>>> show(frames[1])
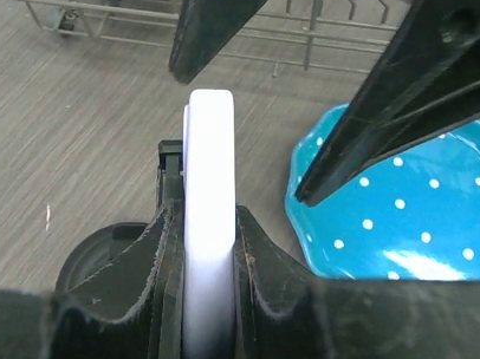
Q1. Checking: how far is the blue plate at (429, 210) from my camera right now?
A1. 38.4 centimeters

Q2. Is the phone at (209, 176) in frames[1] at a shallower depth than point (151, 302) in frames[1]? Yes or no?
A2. no

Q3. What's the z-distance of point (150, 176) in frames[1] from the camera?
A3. 41.1 centimeters

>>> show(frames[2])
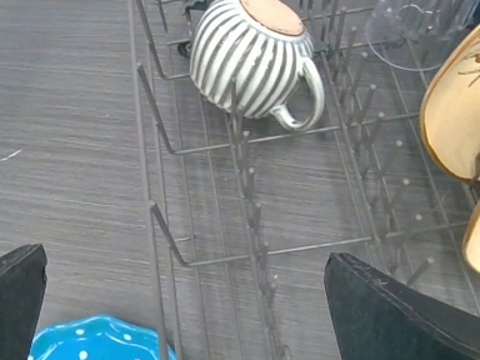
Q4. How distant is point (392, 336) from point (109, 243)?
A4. 38.8 centimeters

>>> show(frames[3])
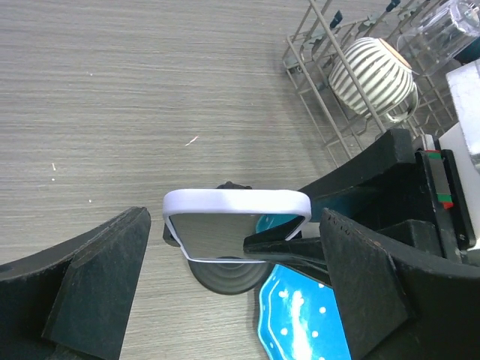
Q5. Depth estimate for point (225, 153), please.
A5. 43.4 centimeters

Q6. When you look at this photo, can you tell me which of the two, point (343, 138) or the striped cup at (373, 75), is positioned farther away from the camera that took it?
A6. point (343, 138)

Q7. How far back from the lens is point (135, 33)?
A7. 45.2 centimeters

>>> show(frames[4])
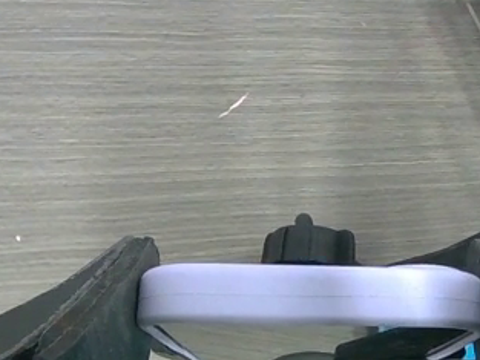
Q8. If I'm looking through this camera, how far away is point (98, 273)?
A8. 12.0 centimeters

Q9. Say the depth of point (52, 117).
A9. 41.1 centimeters

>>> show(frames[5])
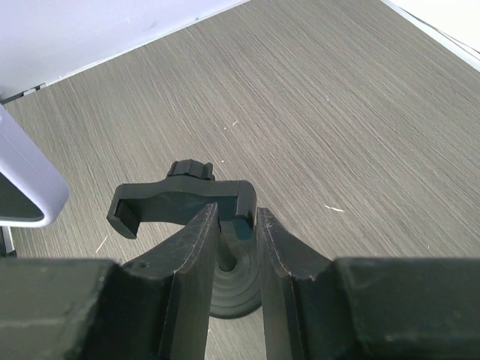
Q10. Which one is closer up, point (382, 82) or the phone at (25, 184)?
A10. the phone at (25, 184)

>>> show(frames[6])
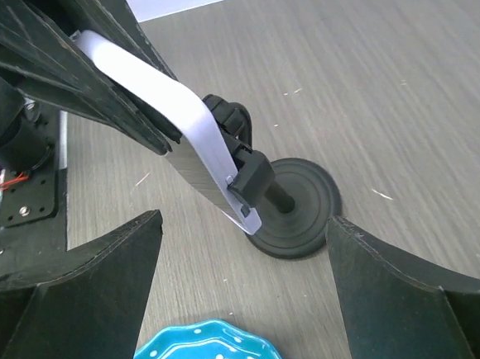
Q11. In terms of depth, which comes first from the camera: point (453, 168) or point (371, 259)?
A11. point (371, 259)

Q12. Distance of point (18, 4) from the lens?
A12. 10.5 centimeters

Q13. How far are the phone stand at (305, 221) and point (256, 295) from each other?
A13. 9.4 centimeters

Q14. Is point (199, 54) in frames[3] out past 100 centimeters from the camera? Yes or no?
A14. no

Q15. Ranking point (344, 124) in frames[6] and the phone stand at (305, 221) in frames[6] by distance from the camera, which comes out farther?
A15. point (344, 124) in frames[6]

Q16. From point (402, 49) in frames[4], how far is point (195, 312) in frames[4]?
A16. 35.2 centimeters

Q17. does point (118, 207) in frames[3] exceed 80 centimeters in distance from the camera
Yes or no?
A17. no

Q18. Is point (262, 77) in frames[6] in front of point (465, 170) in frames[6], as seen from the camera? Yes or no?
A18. no

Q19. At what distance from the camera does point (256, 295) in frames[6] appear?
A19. 33.4 centimeters

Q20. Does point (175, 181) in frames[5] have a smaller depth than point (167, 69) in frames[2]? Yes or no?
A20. yes

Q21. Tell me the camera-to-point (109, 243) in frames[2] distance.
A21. 45.7 centimeters

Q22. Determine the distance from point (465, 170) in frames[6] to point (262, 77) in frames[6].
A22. 28.9 centimeters

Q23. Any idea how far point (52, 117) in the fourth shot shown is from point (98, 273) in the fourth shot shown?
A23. 31.0 centimeters

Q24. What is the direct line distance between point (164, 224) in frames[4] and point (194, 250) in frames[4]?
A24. 2.5 centimeters

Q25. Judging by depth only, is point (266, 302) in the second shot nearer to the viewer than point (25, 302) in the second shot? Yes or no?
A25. no

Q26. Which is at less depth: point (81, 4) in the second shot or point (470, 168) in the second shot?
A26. point (470, 168) in the second shot

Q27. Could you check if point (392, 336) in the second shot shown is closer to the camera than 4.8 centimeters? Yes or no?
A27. no

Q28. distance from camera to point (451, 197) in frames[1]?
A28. 38.7 centimeters

